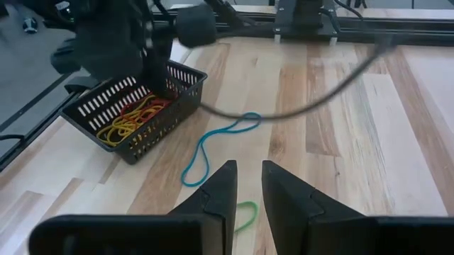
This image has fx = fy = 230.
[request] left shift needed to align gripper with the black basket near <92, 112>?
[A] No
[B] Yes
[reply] [B] Yes
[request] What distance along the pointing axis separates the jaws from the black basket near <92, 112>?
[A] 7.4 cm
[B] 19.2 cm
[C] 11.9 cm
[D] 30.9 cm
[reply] [B] 19.2 cm
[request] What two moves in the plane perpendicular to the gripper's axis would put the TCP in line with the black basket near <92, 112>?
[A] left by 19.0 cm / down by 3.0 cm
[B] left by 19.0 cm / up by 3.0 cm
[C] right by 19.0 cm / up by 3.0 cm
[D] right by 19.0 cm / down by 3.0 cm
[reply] [A] left by 19.0 cm / down by 3.0 cm
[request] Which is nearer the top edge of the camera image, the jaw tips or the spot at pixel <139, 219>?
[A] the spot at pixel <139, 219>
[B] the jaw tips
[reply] [B] the jaw tips
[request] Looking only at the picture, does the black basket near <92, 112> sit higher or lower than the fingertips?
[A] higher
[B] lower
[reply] [A] higher
